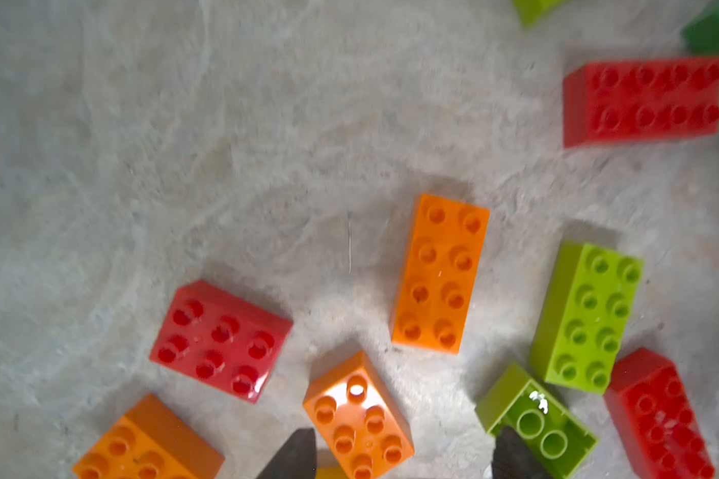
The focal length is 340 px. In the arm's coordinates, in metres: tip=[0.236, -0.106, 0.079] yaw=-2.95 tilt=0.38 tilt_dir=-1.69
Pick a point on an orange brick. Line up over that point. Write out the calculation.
Orange brick: pixel (358, 421)
Where the gripper would land: (388, 341)
Error right in the picture ≈ -0.013 m
Error up in the picture ≈ -0.026 m
Picture right, in the arm's axes = (cos(yaw), sin(yaw)) = (cos(-2.95), sin(-2.95)) = (-0.982, -0.190)
Picture up, in the arm's axes = (-sin(yaw), cos(yaw)) = (0.190, -0.982)
Move = error right × picture right + error up × picture up = -0.013 × (-0.982, -0.190) + (-0.026) × (0.190, -0.982) = (0.008, 0.028) m
New position = tip + move = (0.236, -0.106) + (0.008, 0.028) = (0.244, -0.078) m
Distance to move = √(0.008² + 0.028²) = 0.029 m
Lined up before moving (within 0.02 m)? 0.029 ≥ 0.02, so no
